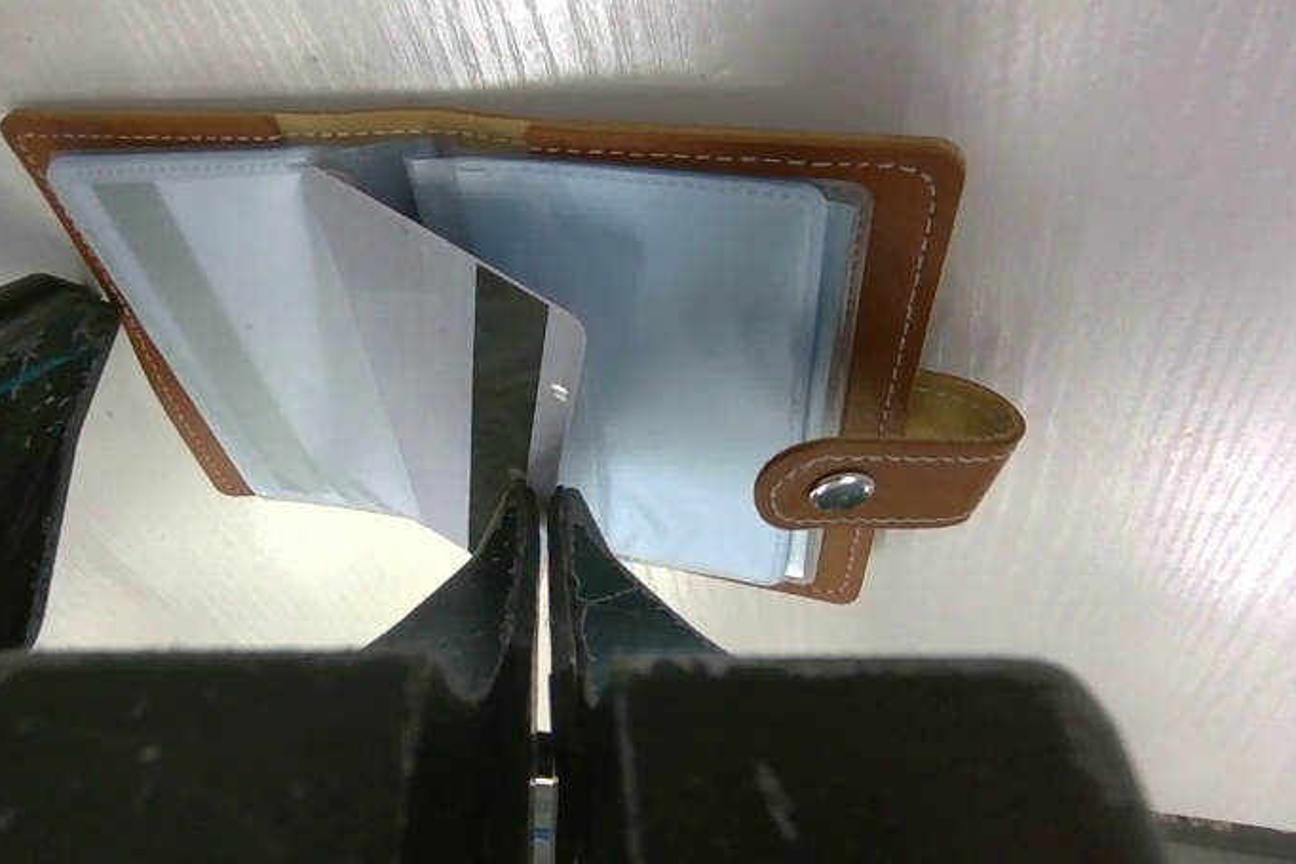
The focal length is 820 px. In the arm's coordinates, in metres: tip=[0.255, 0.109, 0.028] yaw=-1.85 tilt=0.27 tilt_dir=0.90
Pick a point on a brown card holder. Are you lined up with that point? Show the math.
Brown card holder: at (933, 450)
Going straight down, the gripper lands at: (565, 438)
Error right in the picture: about 0.059 m
Error up in the picture: about 0.028 m
Picture right, in the arm's axes = (cos(yaw), sin(yaw)) = (cos(-1.85), sin(-1.85)) = (-0.276, -0.961)
Picture up, in the arm's axes = (-sin(yaw), cos(yaw)) = (0.961, -0.276)
Move = error right * picture right + error up * picture up = 0.059 * (-0.276, -0.961) + 0.028 * (0.961, -0.276) = (0.011, -0.064) m
Goal = tip + move = (0.255, 0.109) + (0.011, -0.064) = (0.266, 0.045) m
Length of the move = sqrt(0.011^2 + (-0.064)^2) = 0.065 m
Lined up (within 0.02 m)? 0.065 >= 0.02, so no
